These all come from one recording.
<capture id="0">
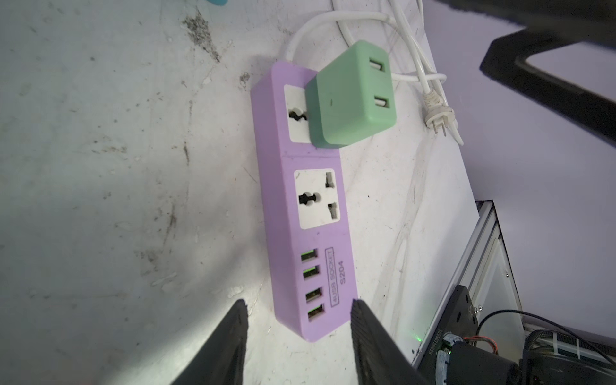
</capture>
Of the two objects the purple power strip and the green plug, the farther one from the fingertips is the green plug.
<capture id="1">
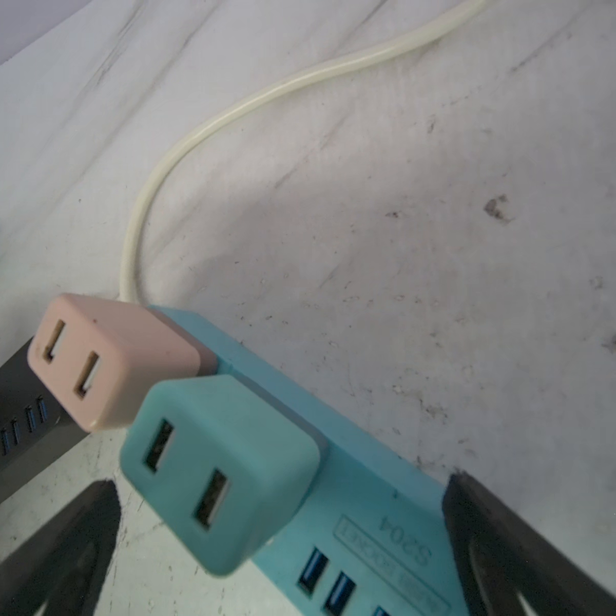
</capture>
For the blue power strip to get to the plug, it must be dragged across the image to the left.
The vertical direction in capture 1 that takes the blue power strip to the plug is up.
